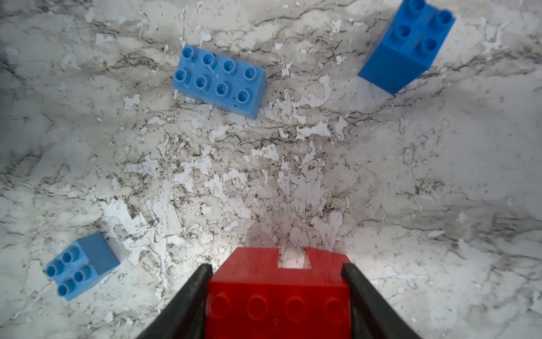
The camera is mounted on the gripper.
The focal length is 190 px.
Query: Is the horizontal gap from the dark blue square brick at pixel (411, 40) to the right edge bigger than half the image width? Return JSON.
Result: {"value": "no"}
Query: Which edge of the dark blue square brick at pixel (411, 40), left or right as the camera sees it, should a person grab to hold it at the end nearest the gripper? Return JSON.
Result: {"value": "left"}
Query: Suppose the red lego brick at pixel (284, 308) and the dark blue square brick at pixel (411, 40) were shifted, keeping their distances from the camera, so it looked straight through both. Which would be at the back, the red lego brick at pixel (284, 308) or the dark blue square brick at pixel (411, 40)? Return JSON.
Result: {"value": "the dark blue square brick"}
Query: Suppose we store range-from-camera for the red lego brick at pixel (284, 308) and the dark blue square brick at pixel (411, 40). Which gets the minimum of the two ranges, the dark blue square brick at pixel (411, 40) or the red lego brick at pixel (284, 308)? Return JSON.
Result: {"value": "the red lego brick"}
